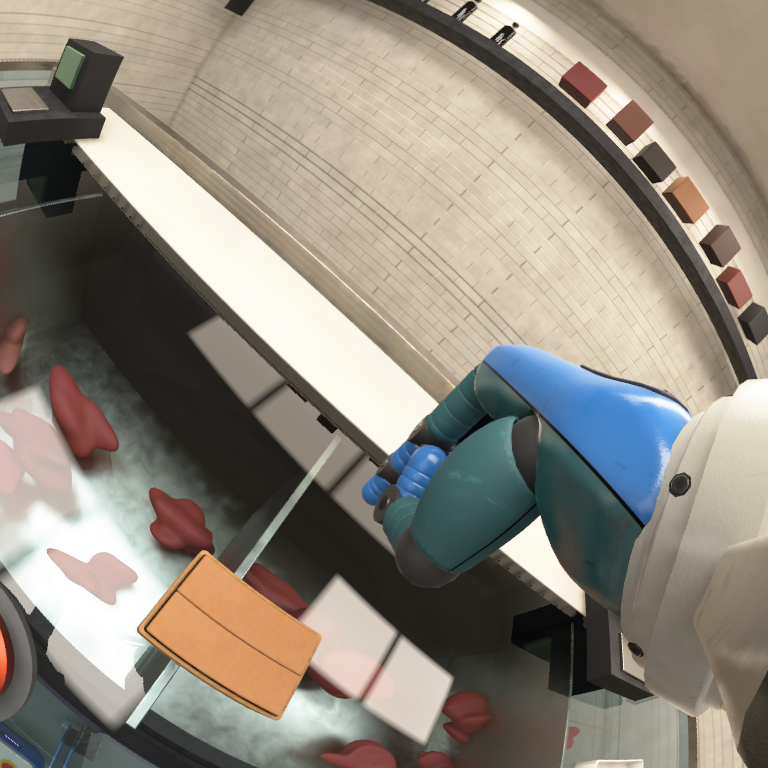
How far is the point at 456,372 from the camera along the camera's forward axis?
8.825 feet

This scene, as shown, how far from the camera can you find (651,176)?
1390 millimetres

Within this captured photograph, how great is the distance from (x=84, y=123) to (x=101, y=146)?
92mm

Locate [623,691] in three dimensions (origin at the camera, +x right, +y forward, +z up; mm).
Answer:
(620, 503, -796)

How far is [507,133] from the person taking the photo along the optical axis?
1801 millimetres

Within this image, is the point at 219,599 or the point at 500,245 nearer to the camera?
the point at 219,599

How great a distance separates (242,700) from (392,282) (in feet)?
8.388

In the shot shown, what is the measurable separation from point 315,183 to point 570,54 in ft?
6.974

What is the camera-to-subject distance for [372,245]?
8.024ft

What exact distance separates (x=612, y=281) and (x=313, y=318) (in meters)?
2.232

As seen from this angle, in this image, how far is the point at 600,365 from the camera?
7.496ft

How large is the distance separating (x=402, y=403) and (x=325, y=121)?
246.3 centimetres

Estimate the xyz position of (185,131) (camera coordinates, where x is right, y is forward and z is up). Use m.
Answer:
(-1.903, 2.378, 2.421)

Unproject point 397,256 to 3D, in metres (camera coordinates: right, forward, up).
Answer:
(0.098, 2.429, 0.922)

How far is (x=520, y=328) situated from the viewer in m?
2.380

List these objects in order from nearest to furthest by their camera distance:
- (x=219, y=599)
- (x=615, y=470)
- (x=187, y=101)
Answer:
(x=615, y=470) < (x=219, y=599) < (x=187, y=101)

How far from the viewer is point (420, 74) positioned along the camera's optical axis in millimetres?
1752

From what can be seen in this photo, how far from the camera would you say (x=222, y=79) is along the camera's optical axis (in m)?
2.061

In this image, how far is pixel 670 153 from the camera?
1438 millimetres

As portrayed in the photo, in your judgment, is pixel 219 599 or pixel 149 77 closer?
pixel 219 599

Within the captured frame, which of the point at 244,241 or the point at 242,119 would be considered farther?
the point at 242,119

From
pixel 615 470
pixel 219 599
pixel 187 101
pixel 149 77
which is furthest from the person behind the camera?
pixel 187 101

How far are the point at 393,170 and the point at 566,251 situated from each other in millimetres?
1313
